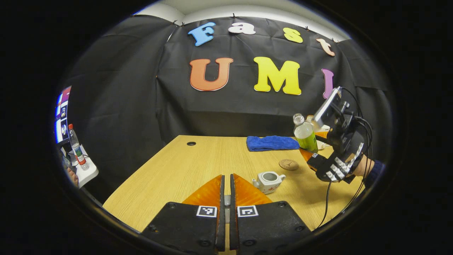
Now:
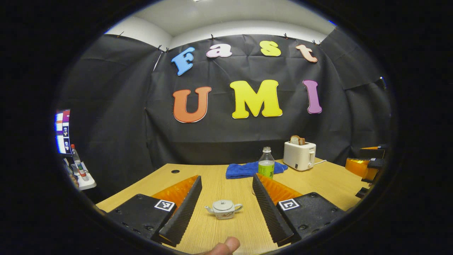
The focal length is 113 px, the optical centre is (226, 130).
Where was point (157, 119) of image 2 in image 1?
[170, 87]
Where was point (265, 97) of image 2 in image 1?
[287, 76]
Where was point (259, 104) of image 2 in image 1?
[281, 80]
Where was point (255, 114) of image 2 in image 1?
[276, 90]
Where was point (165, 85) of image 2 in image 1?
[181, 55]
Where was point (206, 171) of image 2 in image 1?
[225, 143]
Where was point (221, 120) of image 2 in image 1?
[242, 91]
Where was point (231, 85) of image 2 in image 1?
[255, 59]
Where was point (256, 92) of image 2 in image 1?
[279, 69]
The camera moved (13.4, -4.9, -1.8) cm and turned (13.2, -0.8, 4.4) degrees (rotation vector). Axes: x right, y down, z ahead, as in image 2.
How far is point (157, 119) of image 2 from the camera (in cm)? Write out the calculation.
In image 1: (170, 87)
Lens distortion: too large to triangulate
Depth by eye: about 77.3 cm
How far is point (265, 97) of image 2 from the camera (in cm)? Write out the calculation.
In image 1: (287, 76)
Lens distortion: too large to triangulate
Depth by eye: about 71.4 cm
